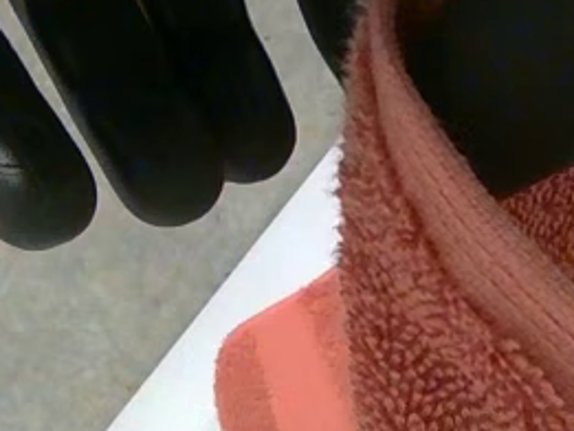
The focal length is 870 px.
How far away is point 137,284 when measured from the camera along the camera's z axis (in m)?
0.615

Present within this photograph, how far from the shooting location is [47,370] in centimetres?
60.3

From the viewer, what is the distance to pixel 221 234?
62.8 cm

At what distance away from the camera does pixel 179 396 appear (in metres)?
0.543

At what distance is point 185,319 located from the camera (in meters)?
0.626

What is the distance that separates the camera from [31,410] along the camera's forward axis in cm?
60.2

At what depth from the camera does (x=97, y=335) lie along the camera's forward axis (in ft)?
2.001

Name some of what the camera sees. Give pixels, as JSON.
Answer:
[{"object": "towel", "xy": [550, 427]}]

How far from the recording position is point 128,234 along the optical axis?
0.610 meters
